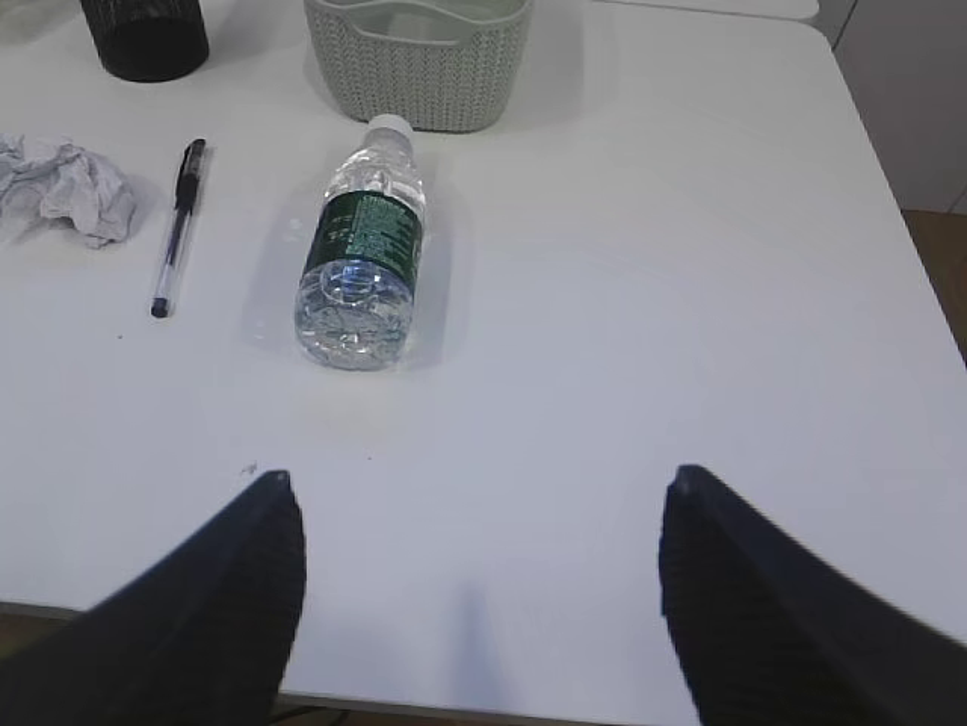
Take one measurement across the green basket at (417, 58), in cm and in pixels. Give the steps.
Real size ~ 13.5 cm
Opposite edges: (319, 66), (519, 66)
Apparent size = 519 - 319 = 200 px
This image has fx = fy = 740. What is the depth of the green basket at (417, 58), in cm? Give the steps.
Distance = focal length * real size / apparent size = 740 * 13.5 / 200 = 50.0 cm
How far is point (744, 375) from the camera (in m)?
0.42
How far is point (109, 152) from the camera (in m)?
0.50
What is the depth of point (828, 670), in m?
0.07
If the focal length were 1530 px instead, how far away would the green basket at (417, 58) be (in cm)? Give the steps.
Distance = focal length * real size / apparent size = 1530 * 13.5 / 200 = 103.3 cm
